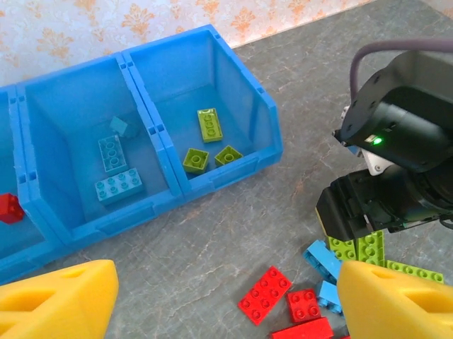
How far in front of the end effector tip, along its axis, is the red brick at (265, 294)?
About 162 millimeters.
to point at the red brick at (265, 294) how must the gripper move in left right and up down
46 millimeters right / 203 millimeters down.
